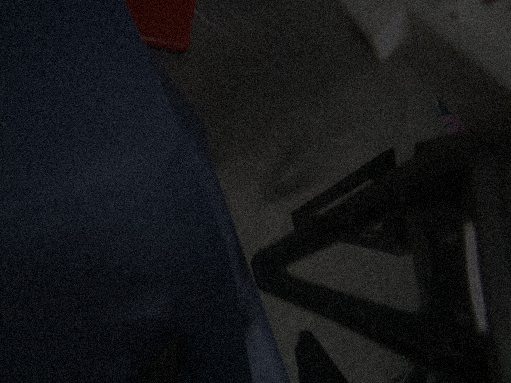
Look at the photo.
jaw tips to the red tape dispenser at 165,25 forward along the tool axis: 13.1 cm
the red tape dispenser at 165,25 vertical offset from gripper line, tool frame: up 12.2 cm
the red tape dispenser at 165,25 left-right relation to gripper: left
